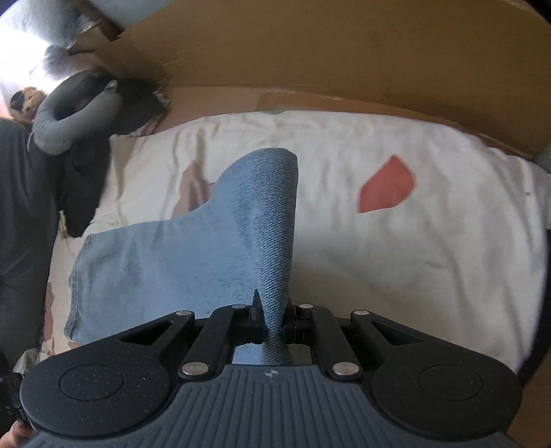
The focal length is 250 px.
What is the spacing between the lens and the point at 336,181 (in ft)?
0.937

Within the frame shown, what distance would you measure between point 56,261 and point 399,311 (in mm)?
789

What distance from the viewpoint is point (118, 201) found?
0.446 metres

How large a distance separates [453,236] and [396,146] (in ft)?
0.405

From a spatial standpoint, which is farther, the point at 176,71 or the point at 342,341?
the point at 176,71

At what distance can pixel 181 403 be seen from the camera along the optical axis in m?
0.044

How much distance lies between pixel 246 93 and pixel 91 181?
377 millimetres

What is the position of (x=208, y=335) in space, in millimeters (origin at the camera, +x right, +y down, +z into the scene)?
(-20, 31, 72)

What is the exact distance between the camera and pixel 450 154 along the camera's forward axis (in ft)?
0.749

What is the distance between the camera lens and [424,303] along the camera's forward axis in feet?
0.697

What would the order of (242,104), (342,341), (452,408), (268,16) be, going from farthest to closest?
(242,104) → (268,16) → (342,341) → (452,408)

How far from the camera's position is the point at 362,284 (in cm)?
24.6

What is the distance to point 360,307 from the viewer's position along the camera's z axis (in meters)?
0.240

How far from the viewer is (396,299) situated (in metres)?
0.227

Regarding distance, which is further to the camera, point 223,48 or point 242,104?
point 242,104

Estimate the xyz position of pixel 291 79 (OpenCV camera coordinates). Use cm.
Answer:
(2.7, -23.6, 34.0)

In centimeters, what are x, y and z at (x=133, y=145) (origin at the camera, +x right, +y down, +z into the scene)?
(-30.6, -19.4, 47.3)

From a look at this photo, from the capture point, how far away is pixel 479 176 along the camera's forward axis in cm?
20.6

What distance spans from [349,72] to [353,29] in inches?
2.95

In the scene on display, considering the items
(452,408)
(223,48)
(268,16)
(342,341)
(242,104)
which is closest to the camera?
(452,408)

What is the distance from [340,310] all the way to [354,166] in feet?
0.536

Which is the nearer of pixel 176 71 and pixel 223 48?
pixel 223 48

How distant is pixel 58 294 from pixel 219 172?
0.549 meters
